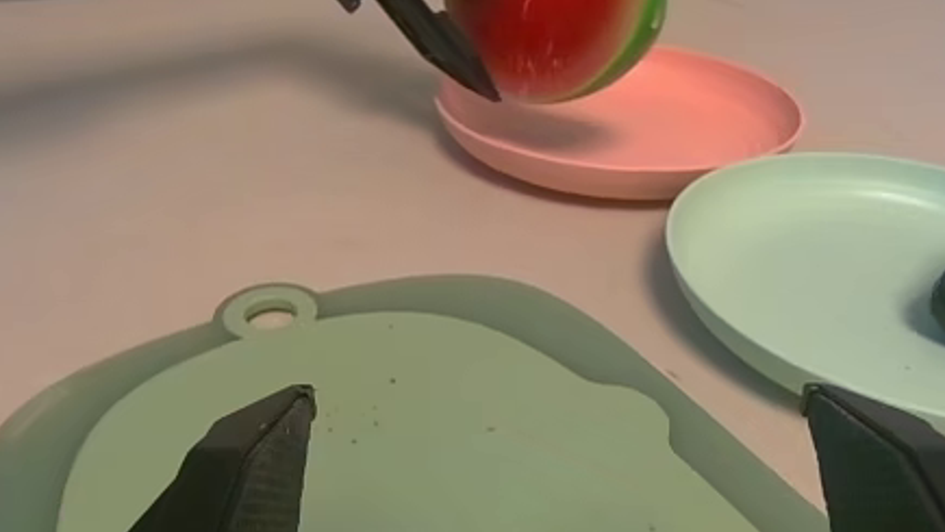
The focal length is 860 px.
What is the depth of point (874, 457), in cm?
10.6
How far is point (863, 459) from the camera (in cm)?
10.9
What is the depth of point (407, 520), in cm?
23.0
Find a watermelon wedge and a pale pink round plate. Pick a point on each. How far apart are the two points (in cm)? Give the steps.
Watermelon wedge: pixel (565, 29), depth ≈ 36.1 cm
Pale pink round plate: pixel (689, 114), depth ≈ 45.2 cm
Difference in the image plane ≈ 7.4 cm
Depth difference = 45.2 - 36.1 = 9.1 cm
Total distance = sqrt(difference in the image plane^2 + depth difference^2) = sqrt(7.4^2 + 9.1^2) = 11.7 cm
